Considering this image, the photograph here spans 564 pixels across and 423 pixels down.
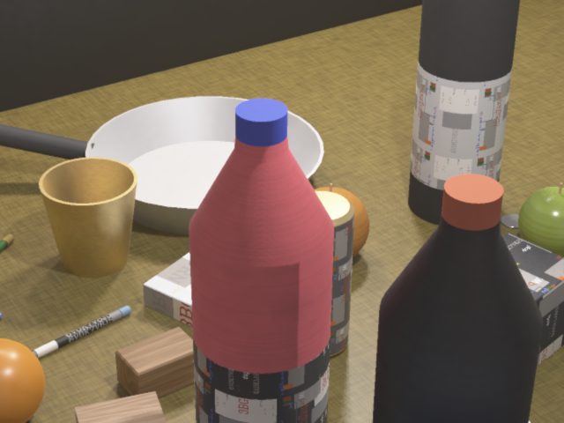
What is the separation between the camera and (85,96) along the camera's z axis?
1.411 metres

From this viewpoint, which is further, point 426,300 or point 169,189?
point 169,189

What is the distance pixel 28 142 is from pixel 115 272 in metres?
0.199

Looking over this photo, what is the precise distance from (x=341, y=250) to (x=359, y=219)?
5.79 inches

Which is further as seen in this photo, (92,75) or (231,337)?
(92,75)

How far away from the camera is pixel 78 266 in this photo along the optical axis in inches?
42.46

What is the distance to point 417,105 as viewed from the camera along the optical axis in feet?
3.728

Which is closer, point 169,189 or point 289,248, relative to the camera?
point 289,248

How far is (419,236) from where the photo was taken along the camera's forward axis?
45.30 inches

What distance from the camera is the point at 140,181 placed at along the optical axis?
1231mm

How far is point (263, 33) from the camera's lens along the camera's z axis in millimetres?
1538

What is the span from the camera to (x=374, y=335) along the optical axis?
1015 mm

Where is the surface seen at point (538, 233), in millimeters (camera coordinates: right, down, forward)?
(234, 21, 1089)

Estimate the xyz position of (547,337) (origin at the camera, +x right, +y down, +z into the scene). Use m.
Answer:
(0.217, 0.103, 0.974)

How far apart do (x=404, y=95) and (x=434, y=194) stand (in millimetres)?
292

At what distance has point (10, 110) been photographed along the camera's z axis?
4.519 ft

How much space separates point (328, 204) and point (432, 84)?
224 mm

